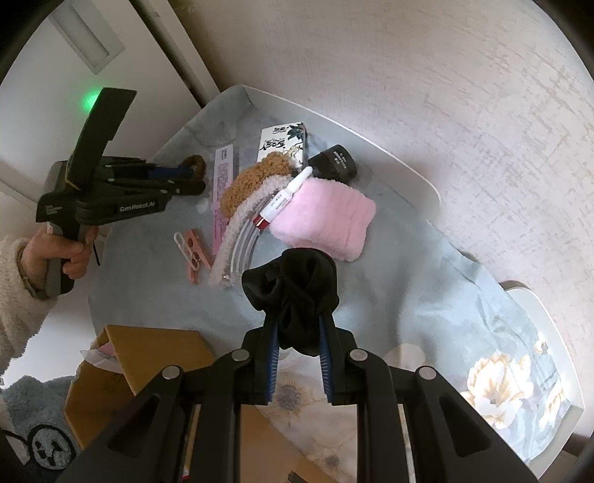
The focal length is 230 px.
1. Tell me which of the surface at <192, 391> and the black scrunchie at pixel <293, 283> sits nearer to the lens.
the surface at <192, 391>
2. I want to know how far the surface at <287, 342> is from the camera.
approx. 10.1 centimetres
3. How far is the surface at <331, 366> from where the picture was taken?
approx. 7.1 centimetres
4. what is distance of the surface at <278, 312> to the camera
approx. 10.4 centimetres
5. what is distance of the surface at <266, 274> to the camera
approx. 11.1 centimetres
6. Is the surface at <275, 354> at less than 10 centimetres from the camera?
yes
